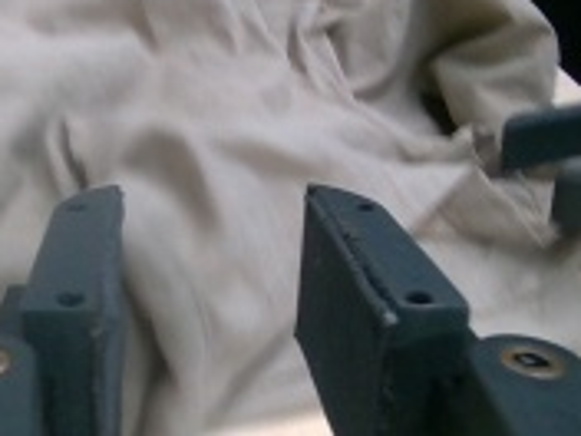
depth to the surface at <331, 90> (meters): 0.32
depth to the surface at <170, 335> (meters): 0.16
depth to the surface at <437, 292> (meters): 0.08
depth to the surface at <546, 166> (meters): 0.35
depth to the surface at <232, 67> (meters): 0.28
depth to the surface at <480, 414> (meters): 0.07
